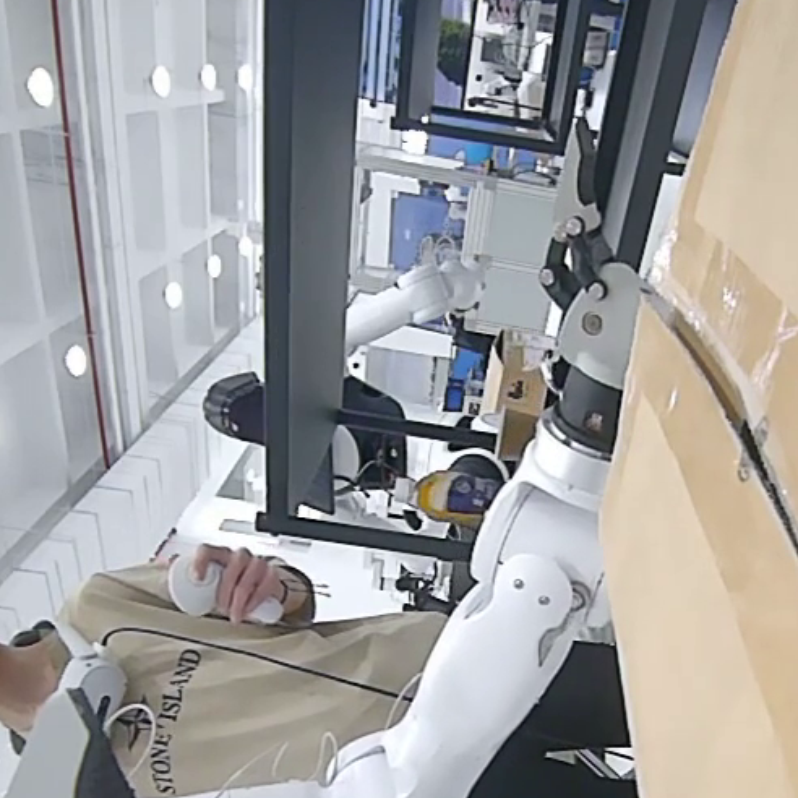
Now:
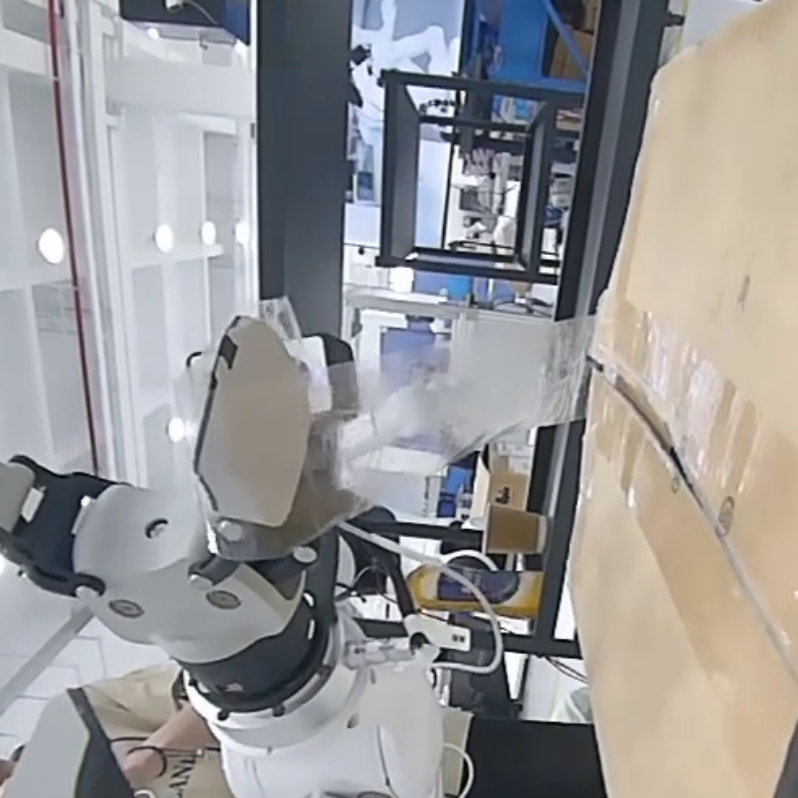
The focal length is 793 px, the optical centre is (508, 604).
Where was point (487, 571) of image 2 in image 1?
[499, 480]
